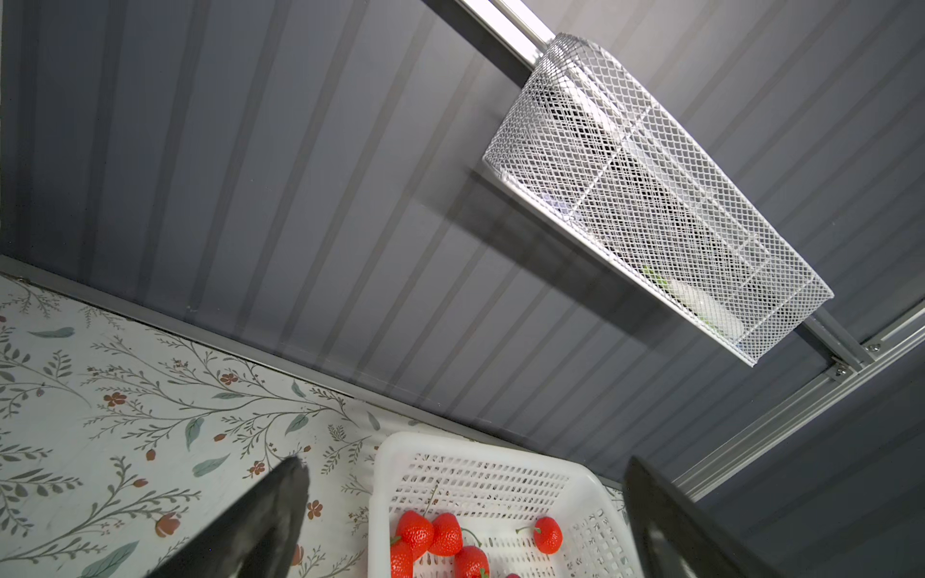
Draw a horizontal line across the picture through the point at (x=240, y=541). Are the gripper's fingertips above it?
yes
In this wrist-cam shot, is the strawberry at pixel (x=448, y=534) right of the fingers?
no
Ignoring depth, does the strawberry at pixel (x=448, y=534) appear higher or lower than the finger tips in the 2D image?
lower
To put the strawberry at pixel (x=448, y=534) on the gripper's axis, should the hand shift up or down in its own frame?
down
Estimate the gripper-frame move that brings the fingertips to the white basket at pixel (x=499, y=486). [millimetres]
47 mm to the right, then 303 mm down, then 196 mm forward
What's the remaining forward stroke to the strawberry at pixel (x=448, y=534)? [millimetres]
138 mm
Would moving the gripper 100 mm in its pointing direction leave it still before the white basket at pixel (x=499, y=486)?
yes
